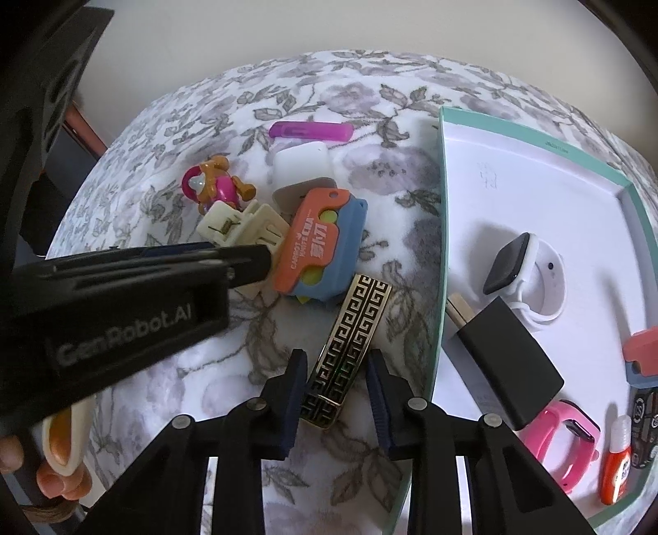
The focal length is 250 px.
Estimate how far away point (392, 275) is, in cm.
14.1
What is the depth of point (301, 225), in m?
0.137
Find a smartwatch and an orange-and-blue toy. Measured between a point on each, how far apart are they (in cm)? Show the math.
Smartwatch: pixel (515, 262), depth ≈ 9.6 cm
Orange-and-blue toy: pixel (316, 266), depth ≈ 12.9 cm
Offset in the image plane ≈ 9.4 cm
Depth offset = 12.9 - 9.6 = 3.3 cm
Total distance = sqrt(offset in the image plane^2 + depth offset^2) = sqrt(9.4^2 + 3.3^2) = 10.0 cm
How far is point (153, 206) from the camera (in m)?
0.215
